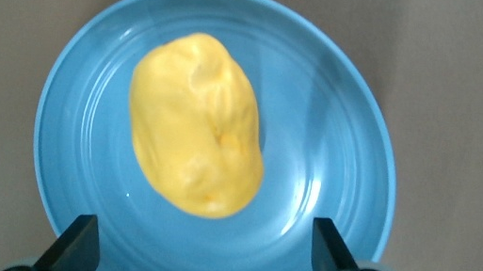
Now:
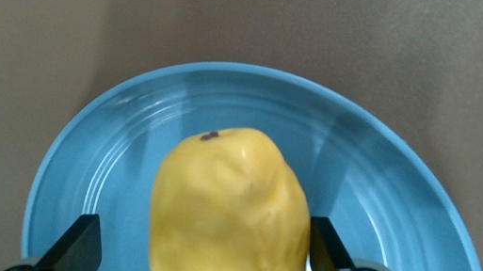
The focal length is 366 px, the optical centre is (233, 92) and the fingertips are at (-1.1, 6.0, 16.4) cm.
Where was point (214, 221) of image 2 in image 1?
[174, 96]
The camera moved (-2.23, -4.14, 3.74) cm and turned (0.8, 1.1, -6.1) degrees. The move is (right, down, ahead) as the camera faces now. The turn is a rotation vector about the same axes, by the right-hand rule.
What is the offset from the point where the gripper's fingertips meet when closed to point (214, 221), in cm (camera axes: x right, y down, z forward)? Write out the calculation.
Same point in image 1: (174, 96)
Lens distortion: small
Corrected for the turn = (174, 96) rotated by (-0.8, -1.1, 6.1) degrees = (166, 94)
Parallax in y = 94 − 221 = -127 px
Pixels from centre = 94 − 92 = 2 px
Depth = (focal length × move down − pixels from centre × move ahead) / parallax = (366 × (-4.14) − 2 × 3.74) / (-127) = (-1515.24 − 7.48) / (-127) = -1522.72 / (-127) = 12.0 cm
Right of the camera = (x − centre x) × depth / focal length = (214 − 233) × 12.0 / 366 = -0.6 cm
Down from the camera = (y − centre y) × depth / focal length = (221 − 92) × 12.0 / 366 = 4.2 cm
Offset = (right, down, depth) − fingertips = (-0.6, 4.2, 12.0) − (-1.1, 6.0, 16.4) = (0.5, -1.8, -4.4) cm
Would closing now pinch that exact spot? no
